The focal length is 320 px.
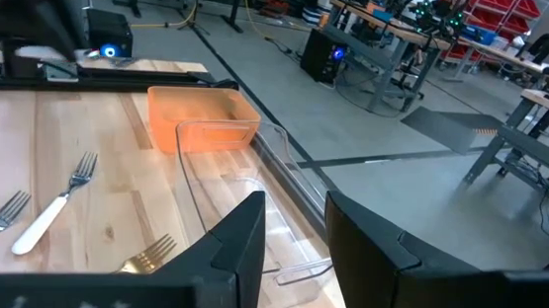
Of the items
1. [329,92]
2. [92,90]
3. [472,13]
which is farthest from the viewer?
[472,13]

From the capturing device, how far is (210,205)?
47.2 cm

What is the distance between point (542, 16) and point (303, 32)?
11.584 ft

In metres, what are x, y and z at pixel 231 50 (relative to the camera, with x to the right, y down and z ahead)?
(-0.486, -1.177, 3.653)

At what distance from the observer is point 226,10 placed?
5.03 m

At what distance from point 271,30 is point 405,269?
17.101 ft

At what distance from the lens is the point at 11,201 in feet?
1.24

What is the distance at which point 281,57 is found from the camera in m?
3.97

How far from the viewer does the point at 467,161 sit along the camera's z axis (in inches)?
116.61

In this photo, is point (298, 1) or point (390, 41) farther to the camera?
point (298, 1)

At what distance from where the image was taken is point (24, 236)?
34.3cm

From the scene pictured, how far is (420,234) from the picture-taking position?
1899 millimetres

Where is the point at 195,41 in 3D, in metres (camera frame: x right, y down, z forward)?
(-0.876, -1.241, 3.539)

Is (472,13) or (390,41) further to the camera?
(472,13)

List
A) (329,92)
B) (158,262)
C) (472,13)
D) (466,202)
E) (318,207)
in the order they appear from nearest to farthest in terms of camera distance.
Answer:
(158,262), (318,207), (466,202), (329,92), (472,13)

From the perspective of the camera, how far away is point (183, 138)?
1.731 feet

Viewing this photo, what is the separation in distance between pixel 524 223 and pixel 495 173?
679mm

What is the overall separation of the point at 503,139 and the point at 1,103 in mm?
2842

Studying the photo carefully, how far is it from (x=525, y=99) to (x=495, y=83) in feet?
13.56

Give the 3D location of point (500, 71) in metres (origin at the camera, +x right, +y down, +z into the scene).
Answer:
(4.115, -1.509, 5.850)

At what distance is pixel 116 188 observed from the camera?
1.462 ft

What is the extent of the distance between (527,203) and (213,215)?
3020 mm

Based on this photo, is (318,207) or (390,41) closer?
(318,207)
